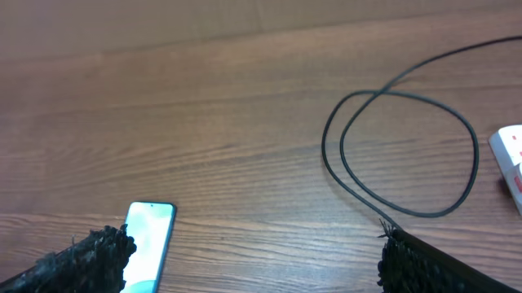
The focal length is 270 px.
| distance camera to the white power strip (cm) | 32.0 |
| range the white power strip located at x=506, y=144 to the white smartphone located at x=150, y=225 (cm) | 47.4 |
